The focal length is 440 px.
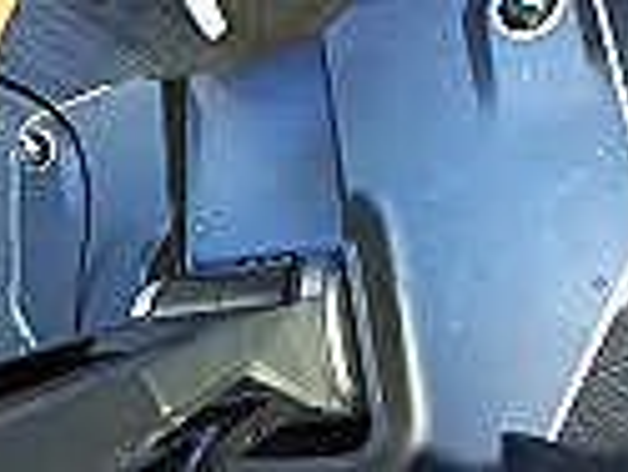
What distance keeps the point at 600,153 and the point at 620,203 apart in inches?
1.66

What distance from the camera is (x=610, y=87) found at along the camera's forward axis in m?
0.36

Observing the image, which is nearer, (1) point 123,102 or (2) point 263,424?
(2) point 263,424

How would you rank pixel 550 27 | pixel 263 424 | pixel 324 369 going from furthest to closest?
pixel 550 27 > pixel 324 369 > pixel 263 424

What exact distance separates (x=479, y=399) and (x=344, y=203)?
200mm

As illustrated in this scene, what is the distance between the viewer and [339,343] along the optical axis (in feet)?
1.08

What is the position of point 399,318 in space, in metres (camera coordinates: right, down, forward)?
(0.073, 0.072, 0.386)

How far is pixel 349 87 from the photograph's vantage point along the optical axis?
16.68 inches

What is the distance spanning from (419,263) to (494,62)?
18.4 centimetres

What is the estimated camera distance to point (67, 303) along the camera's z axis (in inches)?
19.60

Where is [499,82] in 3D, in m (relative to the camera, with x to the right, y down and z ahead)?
(0.157, -0.130, 0.385)

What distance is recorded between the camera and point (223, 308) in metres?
0.33

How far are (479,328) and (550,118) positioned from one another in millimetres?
183

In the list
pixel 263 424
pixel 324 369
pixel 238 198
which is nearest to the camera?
pixel 263 424

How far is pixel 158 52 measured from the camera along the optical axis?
2.576 ft

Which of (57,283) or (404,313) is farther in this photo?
(57,283)

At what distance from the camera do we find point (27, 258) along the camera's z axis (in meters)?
0.52

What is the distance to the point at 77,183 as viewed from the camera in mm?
501

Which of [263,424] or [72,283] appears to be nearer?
[263,424]

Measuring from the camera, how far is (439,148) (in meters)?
0.39

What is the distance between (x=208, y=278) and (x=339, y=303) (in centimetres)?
11.4

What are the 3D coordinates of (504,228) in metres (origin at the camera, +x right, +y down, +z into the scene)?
(0.157, -0.006, 0.374)

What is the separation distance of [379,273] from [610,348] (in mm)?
373
